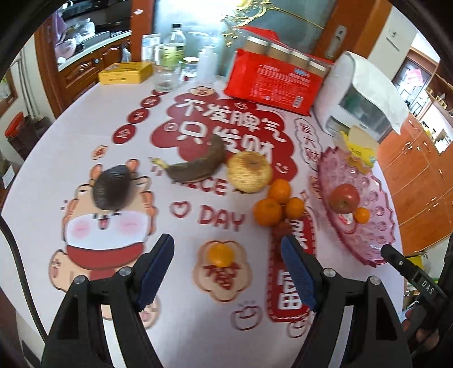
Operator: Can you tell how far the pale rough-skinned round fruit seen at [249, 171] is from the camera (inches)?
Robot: Estimated at 10.1 inches.
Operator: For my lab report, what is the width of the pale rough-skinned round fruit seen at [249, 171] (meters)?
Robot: Something like 0.071 meters.
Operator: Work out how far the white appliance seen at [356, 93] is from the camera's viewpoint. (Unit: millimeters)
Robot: Maybe 331 millimeters.
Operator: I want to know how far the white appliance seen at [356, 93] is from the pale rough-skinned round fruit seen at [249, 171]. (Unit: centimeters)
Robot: Around 42.7 centimeters.
